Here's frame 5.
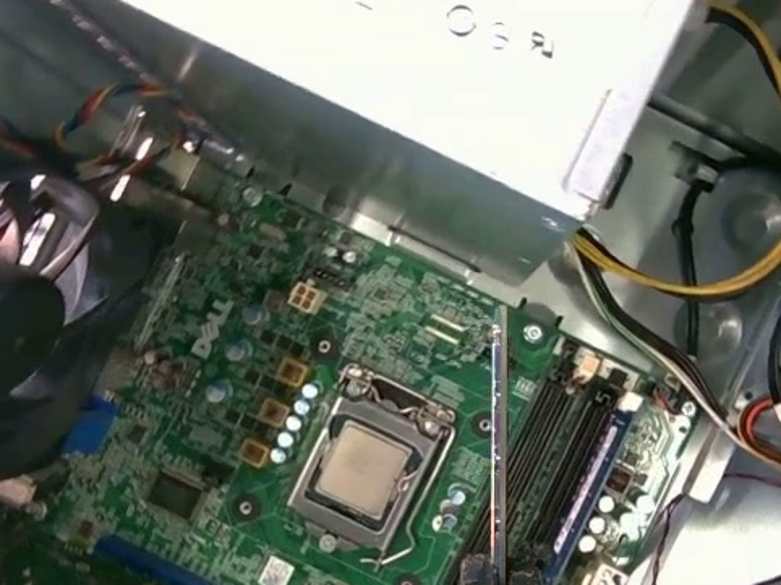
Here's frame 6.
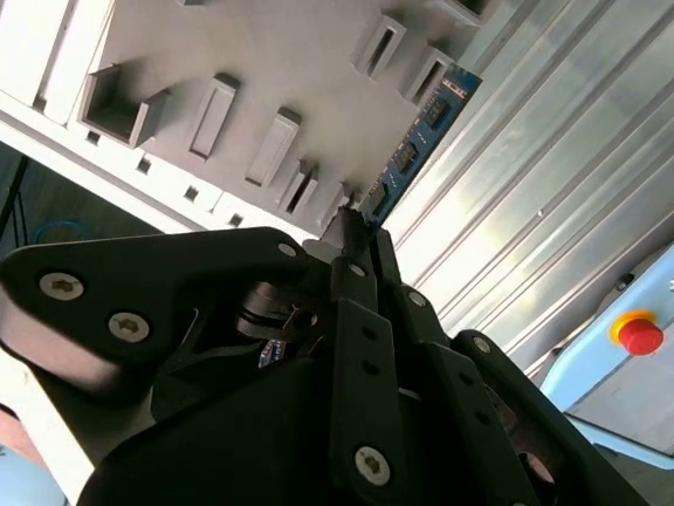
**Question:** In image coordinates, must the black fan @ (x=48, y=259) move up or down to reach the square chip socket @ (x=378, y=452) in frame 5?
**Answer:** down

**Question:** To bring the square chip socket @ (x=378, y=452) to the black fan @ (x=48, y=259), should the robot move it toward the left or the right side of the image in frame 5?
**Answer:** left

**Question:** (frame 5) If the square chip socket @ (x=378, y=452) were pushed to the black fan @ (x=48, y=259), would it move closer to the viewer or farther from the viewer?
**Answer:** closer

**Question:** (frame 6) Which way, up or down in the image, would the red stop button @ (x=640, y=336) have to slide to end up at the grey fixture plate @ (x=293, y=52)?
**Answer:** up

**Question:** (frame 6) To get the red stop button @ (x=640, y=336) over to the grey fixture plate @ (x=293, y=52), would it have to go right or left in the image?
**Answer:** left

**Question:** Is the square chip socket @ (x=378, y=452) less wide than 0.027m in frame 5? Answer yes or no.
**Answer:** no

